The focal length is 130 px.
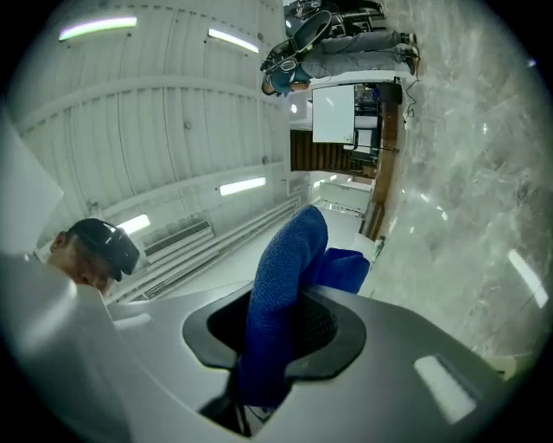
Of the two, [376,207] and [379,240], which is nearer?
[379,240]

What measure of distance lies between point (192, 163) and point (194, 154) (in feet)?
0.513

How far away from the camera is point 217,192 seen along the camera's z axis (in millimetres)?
2457

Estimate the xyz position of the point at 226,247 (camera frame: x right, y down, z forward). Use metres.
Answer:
(-1.097, 0.656, 2.723)

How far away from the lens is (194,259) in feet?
6.782

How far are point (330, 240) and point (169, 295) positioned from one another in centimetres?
346.1

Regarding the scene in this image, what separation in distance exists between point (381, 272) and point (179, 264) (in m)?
2.900

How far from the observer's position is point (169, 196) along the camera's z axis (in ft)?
5.880

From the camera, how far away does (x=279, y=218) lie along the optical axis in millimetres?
3759

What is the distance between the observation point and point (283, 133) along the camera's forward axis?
3.140m

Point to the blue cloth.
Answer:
[282, 293]

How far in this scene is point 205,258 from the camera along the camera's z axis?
2.290 meters

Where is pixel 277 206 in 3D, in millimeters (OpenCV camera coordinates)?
(23, -294, 3575)

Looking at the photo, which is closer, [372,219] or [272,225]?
[372,219]

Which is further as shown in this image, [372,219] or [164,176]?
[372,219]

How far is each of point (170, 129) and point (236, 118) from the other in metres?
1.304

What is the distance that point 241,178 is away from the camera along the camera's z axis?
110.36 inches

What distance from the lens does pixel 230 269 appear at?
2.281 m
